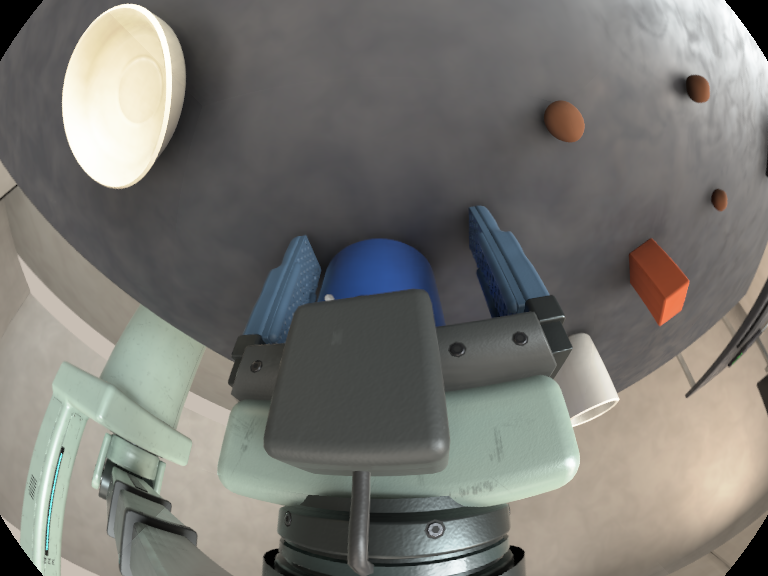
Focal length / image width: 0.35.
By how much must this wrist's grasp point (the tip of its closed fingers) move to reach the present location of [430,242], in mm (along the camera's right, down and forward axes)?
(25, 1, 3)

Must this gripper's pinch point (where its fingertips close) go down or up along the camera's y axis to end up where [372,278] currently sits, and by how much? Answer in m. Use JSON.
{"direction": "down", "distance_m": 0.024}

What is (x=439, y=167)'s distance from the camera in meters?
0.126

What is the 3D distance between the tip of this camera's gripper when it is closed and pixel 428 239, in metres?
0.023

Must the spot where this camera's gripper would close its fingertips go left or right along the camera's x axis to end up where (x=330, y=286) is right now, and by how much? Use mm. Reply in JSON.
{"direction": "left", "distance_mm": 30}

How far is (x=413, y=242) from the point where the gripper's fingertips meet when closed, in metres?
0.015

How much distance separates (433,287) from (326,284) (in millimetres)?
58

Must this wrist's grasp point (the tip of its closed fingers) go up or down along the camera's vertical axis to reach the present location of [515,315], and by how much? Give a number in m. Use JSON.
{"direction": "down", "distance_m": 0.037}

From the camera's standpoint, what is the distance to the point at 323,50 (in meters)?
0.084

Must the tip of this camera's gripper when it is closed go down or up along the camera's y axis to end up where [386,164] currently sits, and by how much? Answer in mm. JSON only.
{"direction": "up", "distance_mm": 33}

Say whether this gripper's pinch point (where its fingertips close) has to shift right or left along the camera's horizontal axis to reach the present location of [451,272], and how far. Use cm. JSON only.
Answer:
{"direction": "right", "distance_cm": 4.2}

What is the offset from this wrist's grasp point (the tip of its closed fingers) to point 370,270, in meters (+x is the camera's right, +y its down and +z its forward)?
(-0.010, 0.020, -0.025)

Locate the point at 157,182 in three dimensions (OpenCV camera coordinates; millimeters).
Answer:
(-146, -68, 120)

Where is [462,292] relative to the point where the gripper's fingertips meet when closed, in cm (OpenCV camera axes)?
(5.3, 3.2, 3.2)

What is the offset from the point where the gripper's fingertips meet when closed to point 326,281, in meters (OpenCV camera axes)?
(-0.035, 0.025, -0.010)

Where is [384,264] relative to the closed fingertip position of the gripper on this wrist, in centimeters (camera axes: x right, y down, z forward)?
(-0.3, 1.7, -2.2)

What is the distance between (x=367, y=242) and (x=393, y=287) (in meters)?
0.040

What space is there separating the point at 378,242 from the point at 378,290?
0.040 m

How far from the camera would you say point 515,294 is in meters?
0.089

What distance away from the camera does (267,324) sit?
0.104 m
